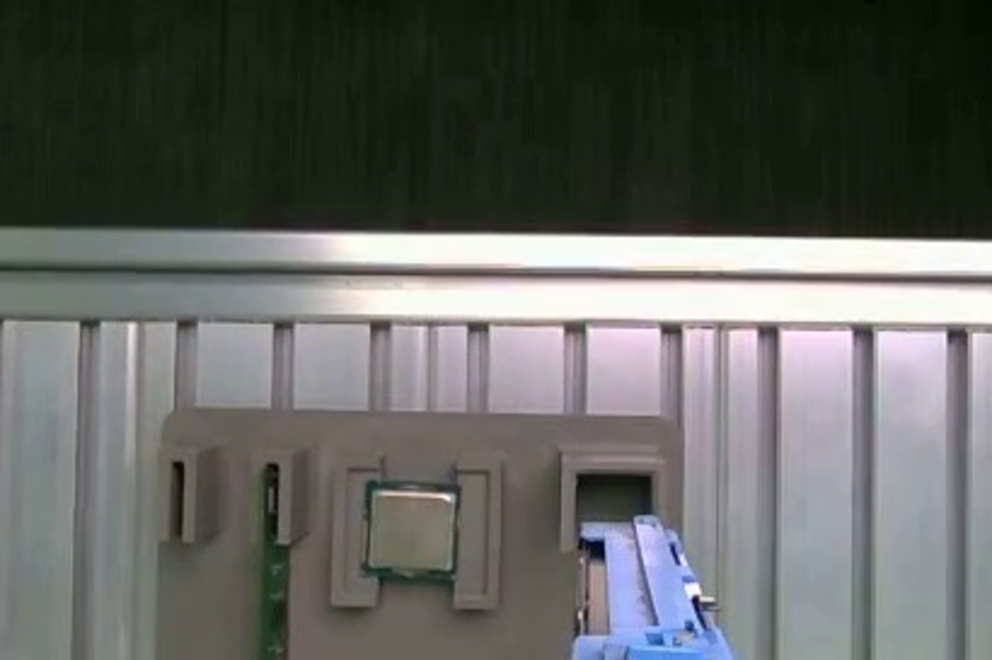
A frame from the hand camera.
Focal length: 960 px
### Can the hand, opened 8.1cm, get around the small square chip? Yes or no?
Yes

### what depth is the small square chip at
Depth: 36.8cm.

